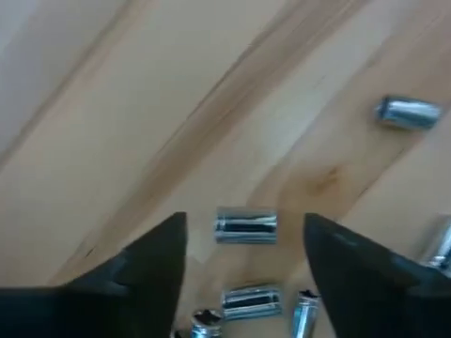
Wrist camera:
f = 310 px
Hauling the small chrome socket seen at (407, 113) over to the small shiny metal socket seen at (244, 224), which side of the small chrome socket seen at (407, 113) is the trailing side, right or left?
Right.
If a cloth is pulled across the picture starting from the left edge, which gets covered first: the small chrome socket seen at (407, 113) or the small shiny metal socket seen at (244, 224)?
The small shiny metal socket.
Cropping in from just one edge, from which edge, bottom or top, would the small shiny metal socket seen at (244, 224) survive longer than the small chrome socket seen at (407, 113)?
Top.
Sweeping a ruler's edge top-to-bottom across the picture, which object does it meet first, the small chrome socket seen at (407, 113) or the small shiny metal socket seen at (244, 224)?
The small chrome socket.
